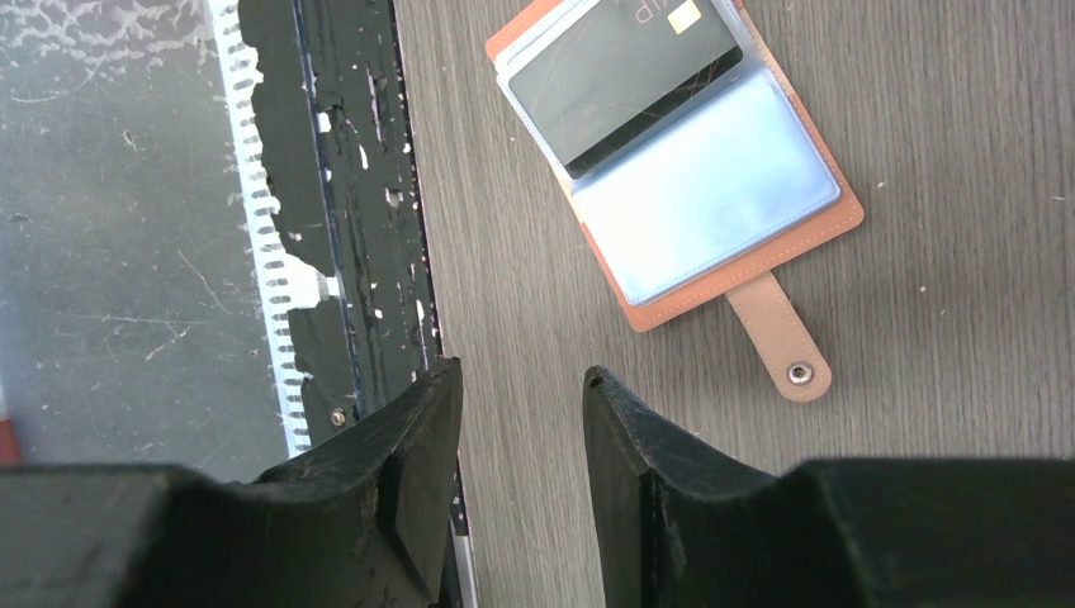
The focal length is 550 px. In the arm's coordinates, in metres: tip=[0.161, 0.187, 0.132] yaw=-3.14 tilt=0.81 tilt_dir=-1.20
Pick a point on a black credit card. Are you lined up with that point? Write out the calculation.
Black credit card: at (643, 50)
Spot straight below the gripper: (614, 316)
Offset right in the image ≈ 0.015 m
Offset up in the image ≈ 0.115 m
Image right, in the arm's axes = (cos(yaw), sin(yaw)) = (cos(-3.14), sin(-3.14)) = (-1.000, -0.002)
Image up, in the arm's axes = (-sin(yaw), cos(yaw)) = (0.002, -1.000)
Move = offset right · image right + offset up · image up = 0.015 · (-1.000, -0.002) + 0.115 · (0.002, -1.000) = (-0.015, -0.115) m
New position = tip + move = (0.161, 0.187) + (-0.015, -0.115) = (0.146, 0.072) m
Distance to move = √((-0.015)² + (-0.115)²) = 0.116 m
Lined up (within 0.02 m)? 0.116 ≥ 0.02, so no
